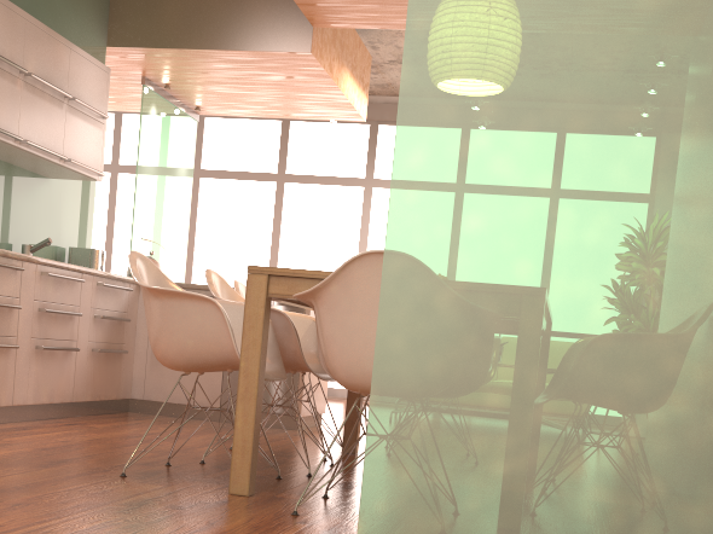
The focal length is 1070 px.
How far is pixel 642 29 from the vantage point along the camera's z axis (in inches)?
84.8

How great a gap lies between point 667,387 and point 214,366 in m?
2.21

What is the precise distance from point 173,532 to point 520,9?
162 centimetres

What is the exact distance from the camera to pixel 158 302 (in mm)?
3931

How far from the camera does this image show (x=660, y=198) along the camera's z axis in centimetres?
212

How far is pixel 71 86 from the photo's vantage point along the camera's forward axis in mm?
6812

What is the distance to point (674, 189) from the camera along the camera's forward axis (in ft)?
6.93

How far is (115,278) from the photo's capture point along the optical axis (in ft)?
22.2

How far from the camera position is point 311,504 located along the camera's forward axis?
12.0ft

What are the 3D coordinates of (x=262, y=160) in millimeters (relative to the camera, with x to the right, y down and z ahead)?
(-1074, -1202, 12490)

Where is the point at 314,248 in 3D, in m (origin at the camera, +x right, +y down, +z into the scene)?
(-0.48, -0.20, 12.28)

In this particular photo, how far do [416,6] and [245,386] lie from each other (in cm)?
182

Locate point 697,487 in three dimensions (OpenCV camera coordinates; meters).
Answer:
(0.66, 0.42, 2.05)

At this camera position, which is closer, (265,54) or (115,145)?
(265,54)

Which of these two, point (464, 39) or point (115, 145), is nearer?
point (464, 39)

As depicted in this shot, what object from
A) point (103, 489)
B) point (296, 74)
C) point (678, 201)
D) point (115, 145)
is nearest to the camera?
point (678, 201)

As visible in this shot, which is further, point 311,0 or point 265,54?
point 265,54

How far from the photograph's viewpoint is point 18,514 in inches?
115

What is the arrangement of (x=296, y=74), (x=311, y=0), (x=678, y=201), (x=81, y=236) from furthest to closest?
(x=296, y=74)
(x=81, y=236)
(x=311, y=0)
(x=678, y=201)

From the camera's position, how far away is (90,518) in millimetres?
2947

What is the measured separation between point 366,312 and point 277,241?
9061 mm

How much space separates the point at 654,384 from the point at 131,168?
11.3m

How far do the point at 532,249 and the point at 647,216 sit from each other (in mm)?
223
